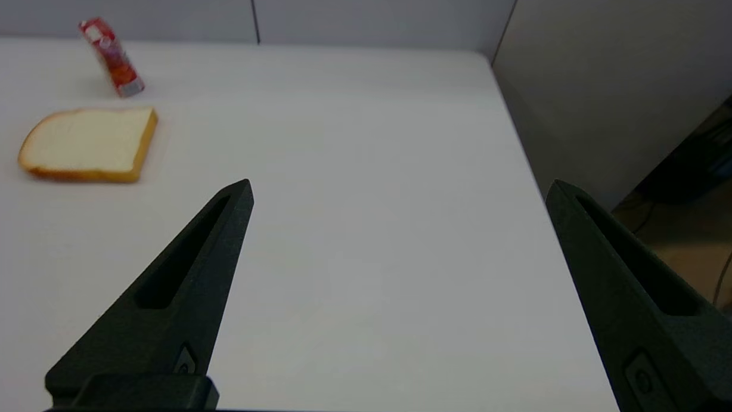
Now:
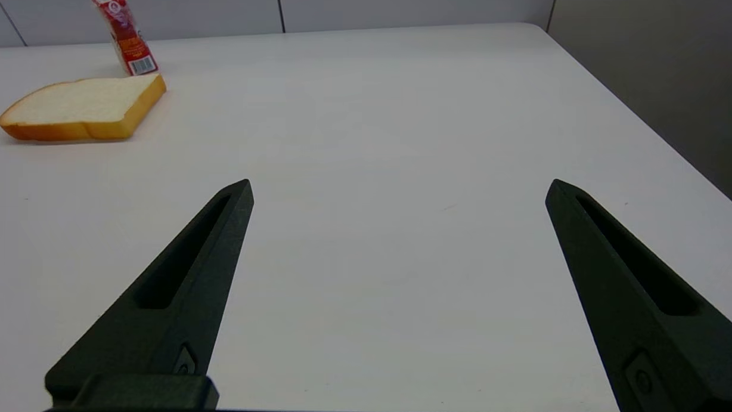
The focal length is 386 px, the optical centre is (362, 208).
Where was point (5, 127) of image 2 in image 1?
[26, 168]
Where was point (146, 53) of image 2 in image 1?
[134, 77]
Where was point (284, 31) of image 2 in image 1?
[259, 41]
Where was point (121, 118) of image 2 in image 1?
[131, 167]
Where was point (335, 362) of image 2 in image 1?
[308, 389]
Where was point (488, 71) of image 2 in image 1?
[434, 119]
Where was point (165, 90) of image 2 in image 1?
[158, 120]
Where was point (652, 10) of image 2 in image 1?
[581, 51]
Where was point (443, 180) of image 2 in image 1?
[384, 245]
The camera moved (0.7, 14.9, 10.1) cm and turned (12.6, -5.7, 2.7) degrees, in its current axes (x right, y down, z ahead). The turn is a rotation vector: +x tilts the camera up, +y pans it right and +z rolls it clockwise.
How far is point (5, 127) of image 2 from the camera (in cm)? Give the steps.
Match in image 1: (26, 168)
Lens distortion: small
Without the rotation = (26, 168) rotated by (-12.6, 5.7, -2.7) degrees = (87, 267)
Parallax in y = 267 - 127 = 140 px
Pixels from centre = 267 - 208 = 59 px
Depth = (focal length · move down - pixels from centre · move ahead) / parallax = (386 · 14.9 - 59 · 10.1) / 140 = (5751.4 - 595.9) / 140 = 5155.5 / 140 = 36.8 cm
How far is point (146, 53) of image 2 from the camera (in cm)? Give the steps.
Match in image 1: (134, 77)
Lens distortion: small
Without the rotation = (134, 77) rotated by (-12.6, 5.7, -2.7) degrees = (188, 179)
Parallax in y = 179 - 53 = 126 px
Pixels from centre = 179 - 208 = -29 px
Depth = (focal length · move down - pixels from centre · move ahead) / parallax = (386 · 14.9 - (-29) · 10.1) / 126 = (5751.4 - (-292.9)) / 126 = 6044.3 / 126 = 48.0 cm
